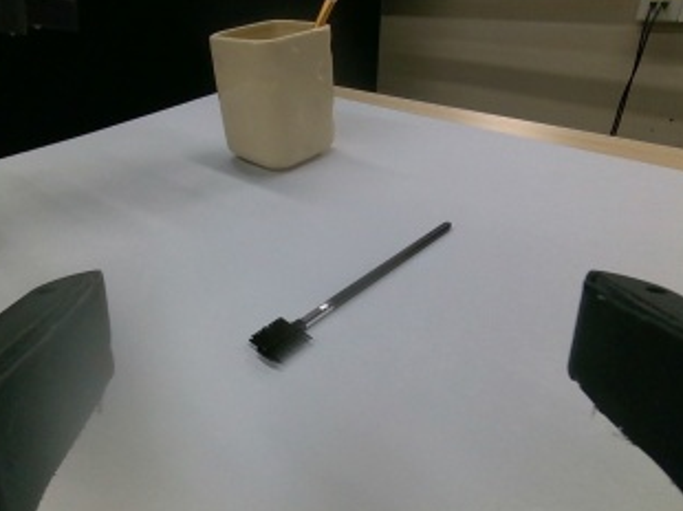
Operator: With depth measured from the camera, does `depth(the black brush at (283, 338)) > depth(the cup at (272, 58))` hold?
Robot: No
Operator: If the thin handle at (435, 234) and the cup at (272, 58) traded places in a tray, with the cup at (272, 58) moving to where the thin handle at (435, 234) is, which way in the image would the cup at (272, 58) move, right or left?
Robot: Right
Operator: If you tore the picture into two strips with a vertical tear separating the thin handle at (435, 234) from the cup at (272, 58), which strip would the cup at (272, 58) be on, the right or left strip?
Robot: Left
Operator: To focus on the black brush at (283, 338) instead of the cup at (272, 58), should a photographer set the lens farther or nearer?
Robot: Nearer
